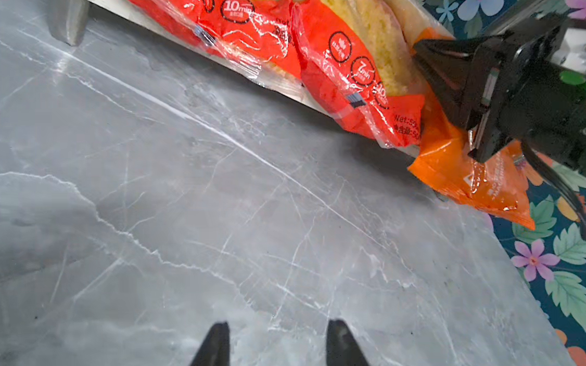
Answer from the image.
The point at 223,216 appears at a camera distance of 10.2 inches.
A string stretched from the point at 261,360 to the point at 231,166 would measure 5.2 inches.
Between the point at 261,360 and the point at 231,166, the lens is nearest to the point at 261,360.
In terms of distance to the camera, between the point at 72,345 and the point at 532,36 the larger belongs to the point at 532,36.
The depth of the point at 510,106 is 10.0 inches.
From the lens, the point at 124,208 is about 8.5 inches away.
